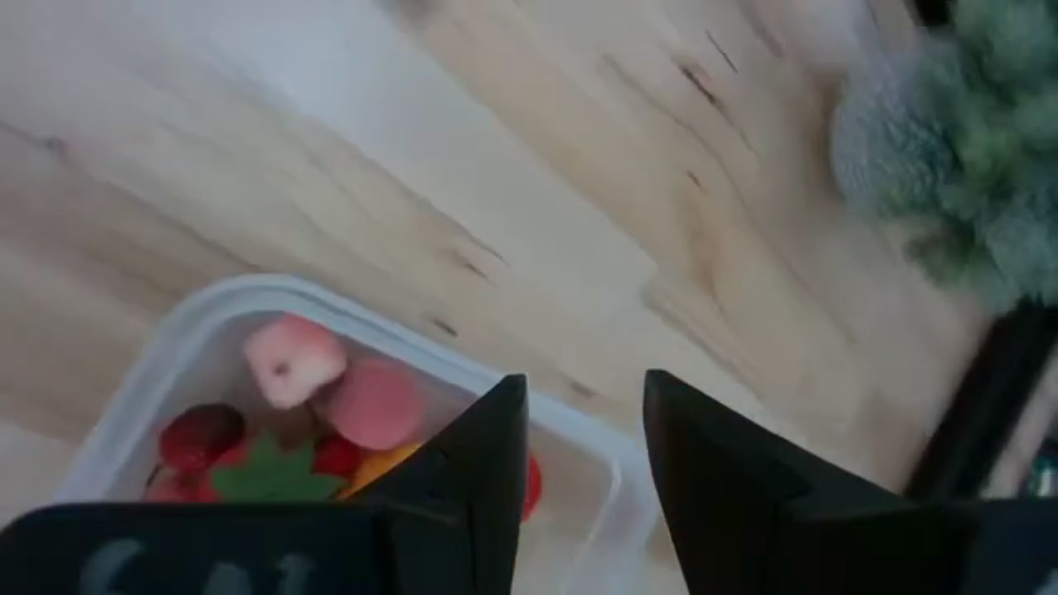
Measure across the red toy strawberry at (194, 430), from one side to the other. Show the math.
Real size ≈ 1.9 cm
Opposite edges: (182, 415), (217, 458)
Size in the image = sqrt((217 - 182)^2 + (458 - 415)^2) = 55 px
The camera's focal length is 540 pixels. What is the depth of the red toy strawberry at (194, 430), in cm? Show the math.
Distance = focal length * real size / size in the image = 540 * 1.9 / 55 = 18.7 cm
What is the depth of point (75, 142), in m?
0.155
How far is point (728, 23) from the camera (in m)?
0.252
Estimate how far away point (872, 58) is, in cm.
27.5
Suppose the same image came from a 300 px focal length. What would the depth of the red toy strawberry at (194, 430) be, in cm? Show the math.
Distance = focal length * real size / size in the image = 300 * 1.9 / 55 = 10.4 cm
